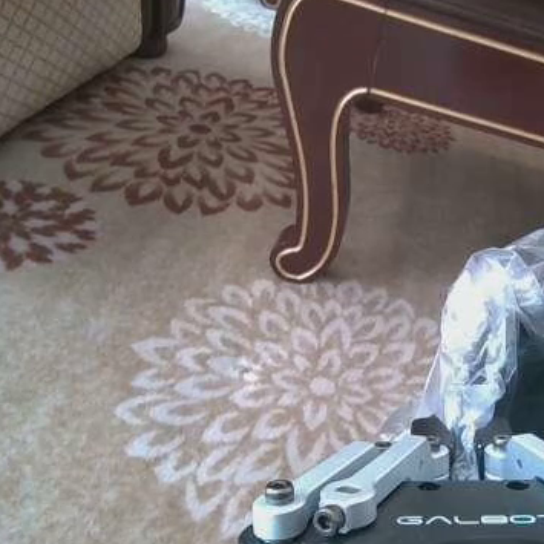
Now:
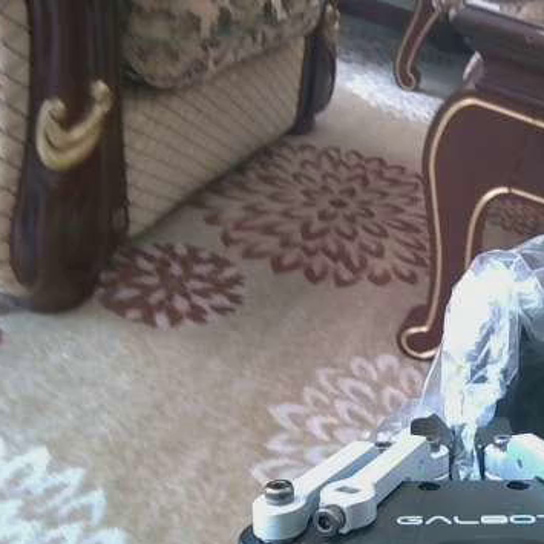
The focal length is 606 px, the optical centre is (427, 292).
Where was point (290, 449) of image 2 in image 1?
[158, 384]
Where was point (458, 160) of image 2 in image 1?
[310, 59]
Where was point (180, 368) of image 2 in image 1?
[22, 313]
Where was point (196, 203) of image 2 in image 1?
[31, 134]
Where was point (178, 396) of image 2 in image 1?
[22, 342]
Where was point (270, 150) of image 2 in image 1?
[117, 76]
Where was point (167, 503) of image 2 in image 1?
[17, 455]
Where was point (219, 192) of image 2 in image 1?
[58, 122]
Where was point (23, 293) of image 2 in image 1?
out of view
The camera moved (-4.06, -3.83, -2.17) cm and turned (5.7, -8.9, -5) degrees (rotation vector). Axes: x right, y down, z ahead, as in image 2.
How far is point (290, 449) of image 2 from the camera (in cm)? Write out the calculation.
Match in image 1: (158, 384)
Lens distortion: small
Without the rotation = (158, 384) rotated by (-5.7, 8.9, 5) degrees = (251, 421)
Parallax in x = 251 − 290 = -39 px
Pixels from centre = 251 − 427 = -176 px
Depth = (focal length × move right − pixels from centre × move ahead) ÷ parallax = (606 × (-4.06) − (-176) × (-2.17)) ÷ (-39) = (-2460.36 − 381.92) ÷ (-39) = -2842.28 ÷ (-39) = 72.9 cm
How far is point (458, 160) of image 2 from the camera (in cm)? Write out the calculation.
Match in image 1: (310, 59)
Lens distortion: small
Without the rotation = (310, 59) rotated by (-5.7, 8.9, 5) degrees = (425, 124)
Parallax in y = 124 − 160 = -36 px
Pixels from centre = 124 − 292 = -168 px
Depth = (focal length × move down − pixels from centre × move ahead) ÷ parallax = (606 × (-3.83) − (-168) × (-2.17)) ÷ (-36) = (-2320.98 − 364.56) ÷ (-36) = -2685.54 ÷ (-36) = 74.6 cm
